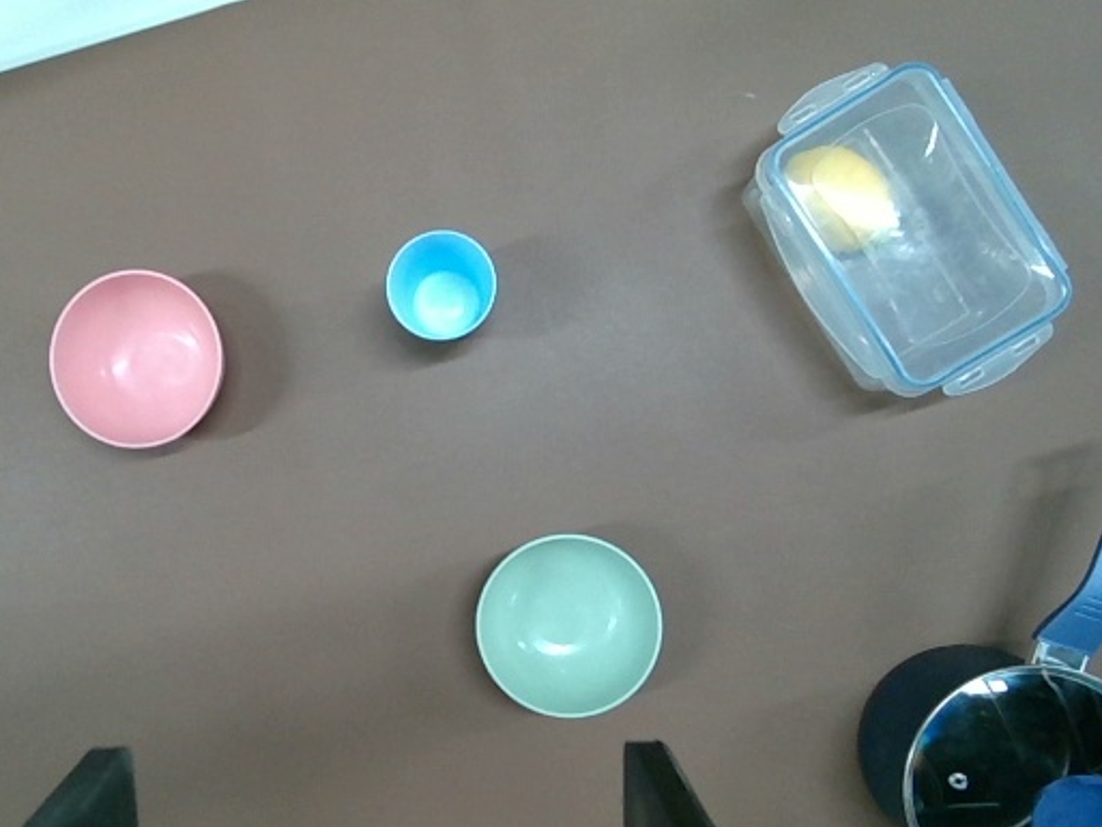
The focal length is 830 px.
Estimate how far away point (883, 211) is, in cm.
57.9
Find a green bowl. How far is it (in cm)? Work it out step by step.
Location: (568, 619)
Edge pixels: (477, 626), (660, 626)
Apparent size = 660 - 477 = 183 px
Physical size ≈ 13.7 cm
Distance from the camera = focal length × physical size / apparent size = 830 × 13.7 / 183 = 62.1 cm
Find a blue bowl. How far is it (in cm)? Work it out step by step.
Location: (443, 282)
Edge pixels: (441, 230), (441, 340)
Apparent size = 340 - 230 = 110 px
Physical size ≈ 8.7 cm
Distance from the camera = focal length × physical size / apparent size = 830 × 8.7 / 110 = 65.6 cm
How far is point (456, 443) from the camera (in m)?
0.660
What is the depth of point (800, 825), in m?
0.645
